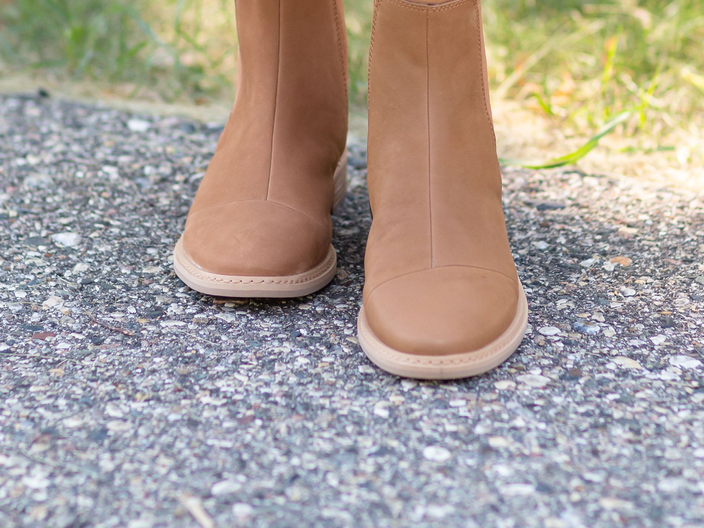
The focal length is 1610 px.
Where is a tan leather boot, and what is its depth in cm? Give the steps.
Position in the image: (435, 198)
Endpoints: (423, 7), (446, 375)
Size in the image = √((446 - 423)² + (375 - 7)²) = 369 px
Actual size ≈ 22.8 cm
Depth = focal length · actual size / size in the image = 1610 · 22.8 / 369 = 99.5 cm
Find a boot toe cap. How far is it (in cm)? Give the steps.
Position in the image: (442, 310)
Endpoints: (367, 317), (517, 303)
Size in the image = √((517 - 367)² + (317 - 303)²) = 151 px
Actual size ≈ 9.0 cm
Depth = focal length · actual size / size in the image = 1610 · 9.0 / 151 = 96.0 cm
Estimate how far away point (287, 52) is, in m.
1.074
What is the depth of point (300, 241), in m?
1.041
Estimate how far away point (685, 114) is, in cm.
134.1
